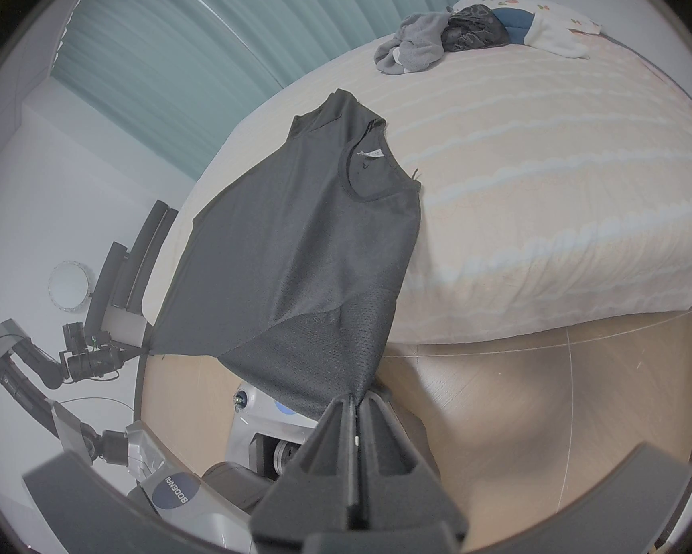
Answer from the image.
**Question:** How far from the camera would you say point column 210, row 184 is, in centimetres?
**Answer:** about 69.1 cm

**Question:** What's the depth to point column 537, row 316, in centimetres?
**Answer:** about 18.9 cm

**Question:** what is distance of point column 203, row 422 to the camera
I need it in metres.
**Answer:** about 0.833 m

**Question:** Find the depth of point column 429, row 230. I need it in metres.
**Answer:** about 0.176 m

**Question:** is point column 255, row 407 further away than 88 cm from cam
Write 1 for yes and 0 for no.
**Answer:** 0

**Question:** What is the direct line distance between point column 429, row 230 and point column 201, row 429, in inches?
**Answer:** about 55.2 in

